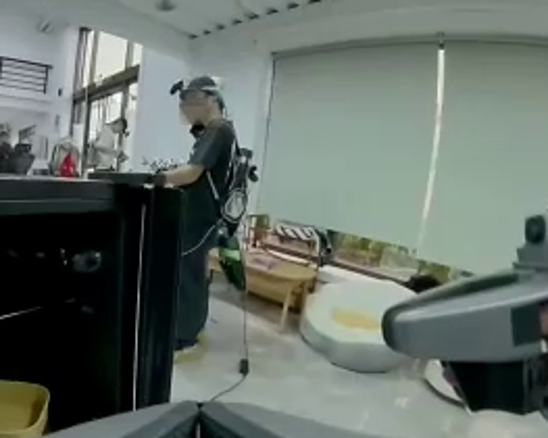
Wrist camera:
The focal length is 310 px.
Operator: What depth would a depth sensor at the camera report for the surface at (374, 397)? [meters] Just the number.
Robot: 1.7
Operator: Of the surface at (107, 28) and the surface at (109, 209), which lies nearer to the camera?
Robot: surface at (109, 209)
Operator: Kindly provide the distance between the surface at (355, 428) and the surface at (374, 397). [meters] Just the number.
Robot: 0.3
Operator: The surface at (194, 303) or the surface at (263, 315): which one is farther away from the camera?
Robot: surface at (263, 315)
